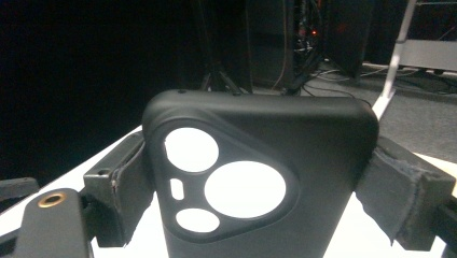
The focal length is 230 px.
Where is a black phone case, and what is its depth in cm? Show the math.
Pixel: (306, 135)
Edges: (154, 174), (359, 174)
Size in pixels = 359 − 154 = 205 px
Real size ≈ 7.3 cm
Distance from the camera = focal length × real size ÷ size in pixels = 230 × 7.3 ÷ 205 = 8.2 cm
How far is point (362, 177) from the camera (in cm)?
8.2
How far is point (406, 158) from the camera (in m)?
0.071
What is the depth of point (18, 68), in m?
0.857
